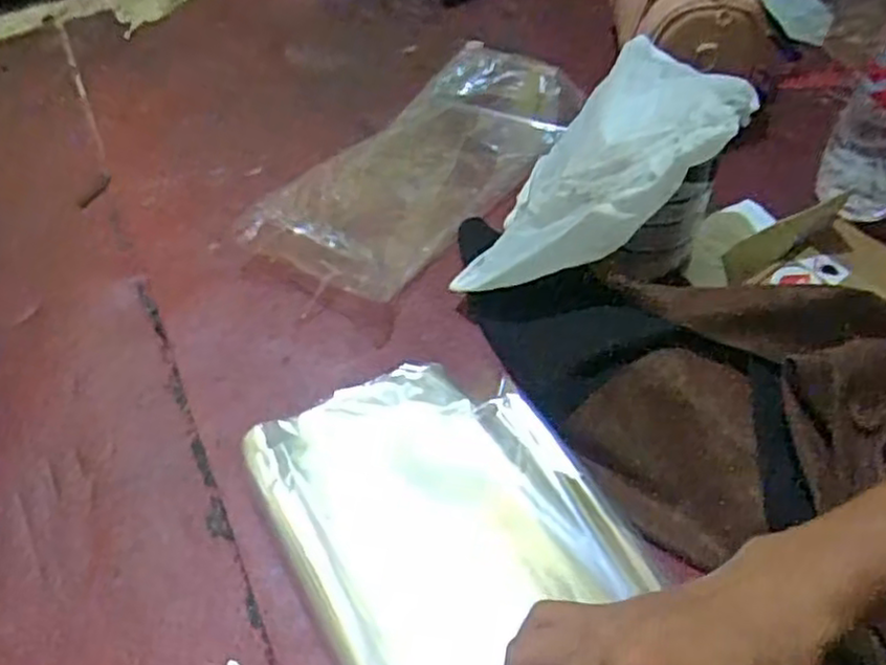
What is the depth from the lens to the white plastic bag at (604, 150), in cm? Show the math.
Edge pixels: (646, 37), (452, 292)
Actual size parallel to the image plane ≈ 27.1 cm
Size in pixels = sqrt((646 - 452)^2 + (292 - 37)^2) = 320 px
Focal length ≈ 750 px
Depth = focal length * actual size / size in pixels = 750 * 27.1 / 320 = 63.5 cm
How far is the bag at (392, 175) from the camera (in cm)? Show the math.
Edge pixels: (295, 271), (560, 70)
Actual size parallel to the image plane ≈ 34.3 cm
Size in pixels = sqrt((560 - 295)^2 + (271 - 70)^2) = 333 px
Depth = focal length * actual size / size in pixels = 750 * 34.3 / 333 = 77.3 cm
